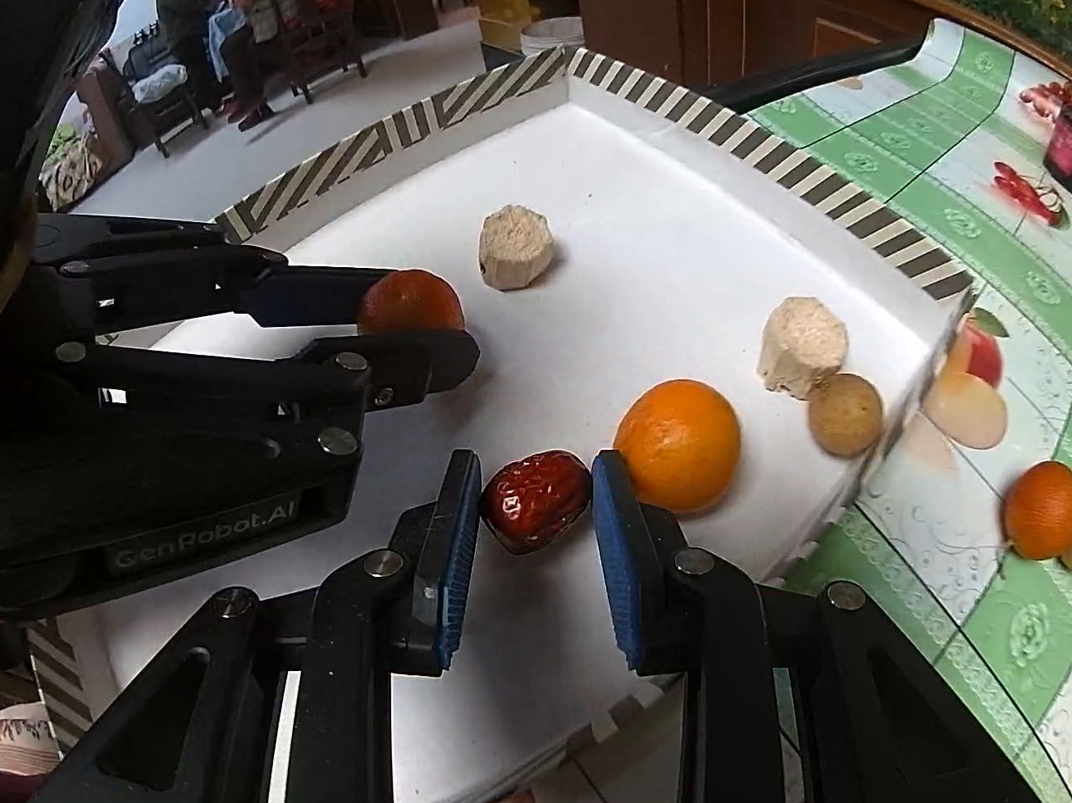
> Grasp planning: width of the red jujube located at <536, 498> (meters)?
0.028 m
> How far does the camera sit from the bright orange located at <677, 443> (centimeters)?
11.3 cm
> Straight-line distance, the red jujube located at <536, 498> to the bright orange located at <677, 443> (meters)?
0.036 m
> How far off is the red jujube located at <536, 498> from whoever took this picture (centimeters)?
11.5 cm
